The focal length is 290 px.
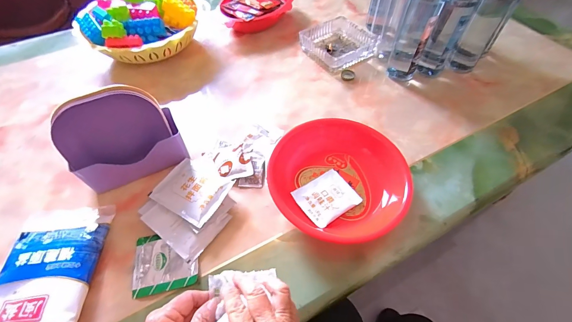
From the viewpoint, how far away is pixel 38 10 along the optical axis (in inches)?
40.30

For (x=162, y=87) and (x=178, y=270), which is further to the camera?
(x=162, y=87)

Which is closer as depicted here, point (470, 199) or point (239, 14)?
point (470, 199)

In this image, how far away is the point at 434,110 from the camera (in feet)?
1.69

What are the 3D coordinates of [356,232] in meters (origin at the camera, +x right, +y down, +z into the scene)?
(0.089, 0.089, 0.361)

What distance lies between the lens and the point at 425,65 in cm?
54.3

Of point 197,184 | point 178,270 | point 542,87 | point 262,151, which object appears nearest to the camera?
point 178,270

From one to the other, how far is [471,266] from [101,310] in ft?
2.86

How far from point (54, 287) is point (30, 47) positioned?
611 millimetres

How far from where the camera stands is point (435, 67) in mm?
542

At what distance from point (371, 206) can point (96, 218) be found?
0.37 meters

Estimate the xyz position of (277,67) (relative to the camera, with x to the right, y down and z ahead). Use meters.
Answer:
(-0.018, -0.193, 0.591)

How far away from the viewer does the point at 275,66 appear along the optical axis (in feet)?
1.94

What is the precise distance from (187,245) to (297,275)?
0.468 feet

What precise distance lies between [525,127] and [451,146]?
13.3 cm

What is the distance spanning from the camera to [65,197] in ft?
1.37

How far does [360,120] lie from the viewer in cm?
49.9

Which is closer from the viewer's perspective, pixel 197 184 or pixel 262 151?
pixel 197 184

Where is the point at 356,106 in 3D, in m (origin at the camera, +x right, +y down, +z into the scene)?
(0.128, -0.099, 0.517)

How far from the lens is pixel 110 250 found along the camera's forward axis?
370 millimetres

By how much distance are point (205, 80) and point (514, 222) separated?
1.09 meters

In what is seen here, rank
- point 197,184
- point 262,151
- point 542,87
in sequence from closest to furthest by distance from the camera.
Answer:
point 197,184 < point 262,151 < point 542,87

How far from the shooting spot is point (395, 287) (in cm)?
78.6
